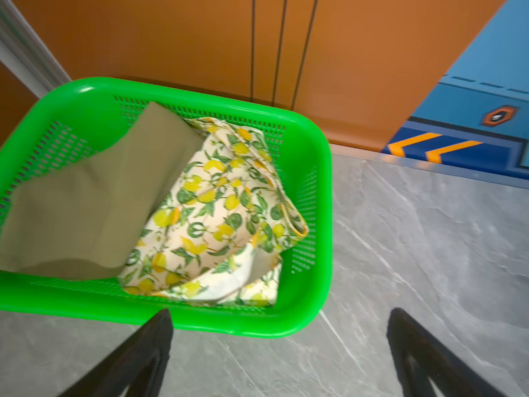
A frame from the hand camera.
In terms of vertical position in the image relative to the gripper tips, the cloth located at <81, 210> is further up.
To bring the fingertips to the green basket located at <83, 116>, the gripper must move 27.2 cm to the left, 4.0 cm up and 26.5 cm forward.
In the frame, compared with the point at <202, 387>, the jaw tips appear higher.
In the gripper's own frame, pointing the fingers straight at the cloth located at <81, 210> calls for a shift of 23.7 cm to the left and 4.7 cm down.
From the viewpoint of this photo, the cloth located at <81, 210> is 26.6 cm away.
